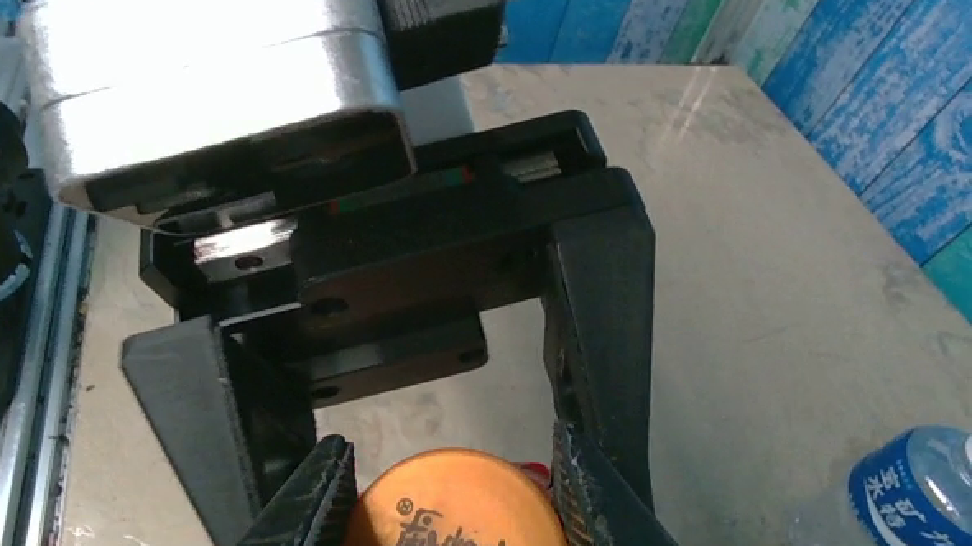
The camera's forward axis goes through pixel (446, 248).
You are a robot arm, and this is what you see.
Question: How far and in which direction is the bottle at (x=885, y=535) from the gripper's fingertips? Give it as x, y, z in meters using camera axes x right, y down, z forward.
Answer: (0.224, 0.114, 0.231)

